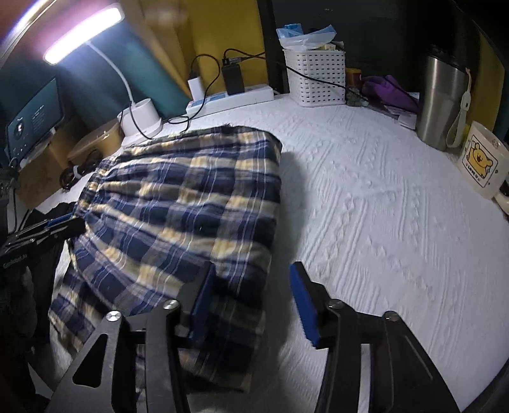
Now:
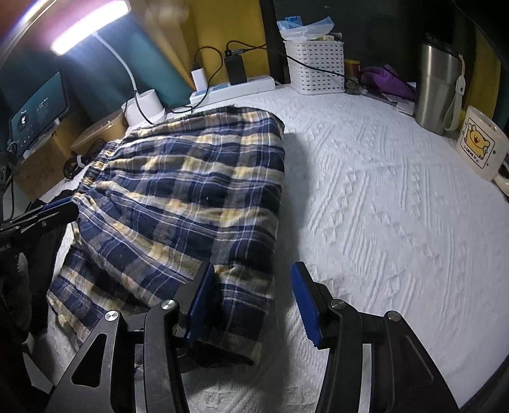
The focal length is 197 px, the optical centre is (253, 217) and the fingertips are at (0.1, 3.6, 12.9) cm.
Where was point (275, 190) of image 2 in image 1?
[269, 223]
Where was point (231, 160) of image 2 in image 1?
[227, 188]
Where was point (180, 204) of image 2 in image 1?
[174, 233]
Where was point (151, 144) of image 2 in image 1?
[144, 167]
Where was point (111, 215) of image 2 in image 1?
[104, 240]
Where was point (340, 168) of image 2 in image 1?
[338, 194]
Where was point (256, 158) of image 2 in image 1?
[251, 188]
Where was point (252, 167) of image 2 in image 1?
[247, 197]
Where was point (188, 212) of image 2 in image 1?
[181, 241]
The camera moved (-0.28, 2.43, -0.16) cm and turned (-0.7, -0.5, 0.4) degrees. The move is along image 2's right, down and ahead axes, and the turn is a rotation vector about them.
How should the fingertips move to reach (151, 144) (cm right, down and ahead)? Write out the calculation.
In image 1: (144, 167)
Lens distortion: too large to triangulate
Estimated depth ≈ 18.3 cm
Right of the camera ≈ -11.1 cm
Down from the camera ≈ -8.0 cm
From the fingertips = (right, down, depth) - fingertips = (-11.1, -8.0, 18.3) - (0.1, 3.6, 12.9) = (-11.2, -11.6, 5.4) cm
Would closing now pinch that exact spot? no
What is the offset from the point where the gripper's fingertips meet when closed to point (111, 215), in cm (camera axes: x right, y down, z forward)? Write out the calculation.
In image 1: (104, 240)
Lens distortion: too large to triangulate
Estimated depth ≈ 14.2 cm
Right of the camera ≈ -12.6 cm
Down from the camera ≈ -0.1 cm
From the fingertips = (right, down, depth) - fingertips = (-12.6, -0.1, 14.2) - (0.1, 3.6, 12.9) = (-12.7, -3.7, 1.3) cm
Would closing now pinch that exact spot? no
